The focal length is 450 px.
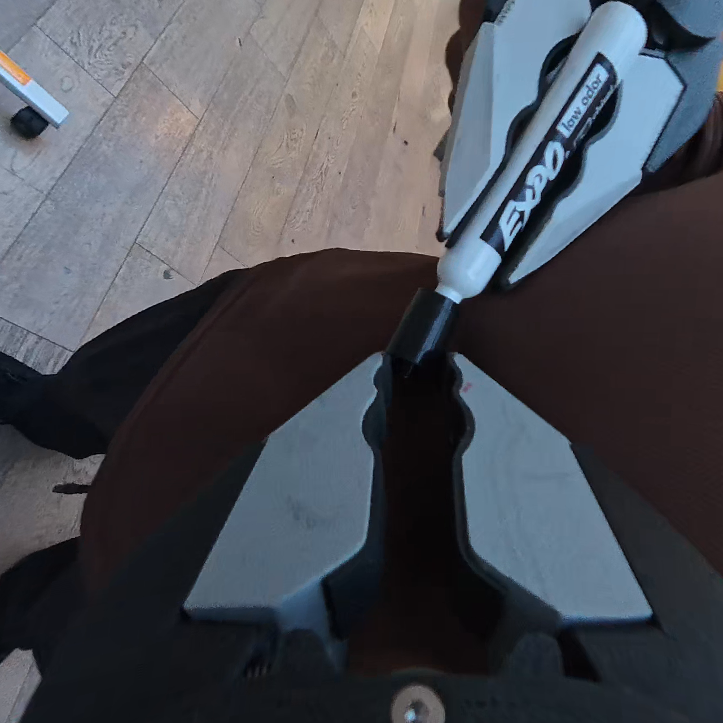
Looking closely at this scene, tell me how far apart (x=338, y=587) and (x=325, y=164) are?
1881 millimetres

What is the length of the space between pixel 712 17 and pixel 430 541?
207 millimetres

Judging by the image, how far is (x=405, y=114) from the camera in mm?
2394

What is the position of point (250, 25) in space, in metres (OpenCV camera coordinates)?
(-0.338, -1.067, 1.614)

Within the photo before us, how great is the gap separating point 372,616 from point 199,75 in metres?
1.598

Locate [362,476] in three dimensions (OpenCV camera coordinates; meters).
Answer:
(0.001, 0.022, 0.086)

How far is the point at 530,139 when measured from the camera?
0.449 feet

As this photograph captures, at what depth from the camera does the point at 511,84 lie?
0.454 feet

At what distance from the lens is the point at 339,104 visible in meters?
1.936

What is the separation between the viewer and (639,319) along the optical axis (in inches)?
5.76

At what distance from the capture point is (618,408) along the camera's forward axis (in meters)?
0.133

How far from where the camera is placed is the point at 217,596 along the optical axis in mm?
66

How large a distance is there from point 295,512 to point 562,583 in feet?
0.147

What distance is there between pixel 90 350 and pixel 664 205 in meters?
0.690

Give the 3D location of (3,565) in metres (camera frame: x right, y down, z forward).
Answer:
(-0.603, 0.355, 0.840)

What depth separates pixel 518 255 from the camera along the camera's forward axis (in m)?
0.139

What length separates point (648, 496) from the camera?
0.117m
